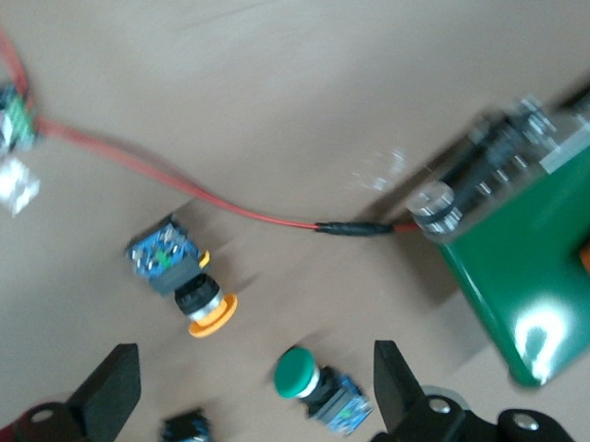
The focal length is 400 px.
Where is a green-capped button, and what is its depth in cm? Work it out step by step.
Location: (296, 367)
Endpoints: (282, 396), (305, 349)
Span in the image = √((305 − 282)² + (396 − 349)²) = 52 px
Real span ≈ 3.7 cm
Depth = focal length × real span / span in the image = 400 × 3.7 / 52 = 28.5 cm
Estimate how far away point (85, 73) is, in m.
0.237
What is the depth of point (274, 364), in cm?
31.7
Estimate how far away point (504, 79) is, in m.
0.299
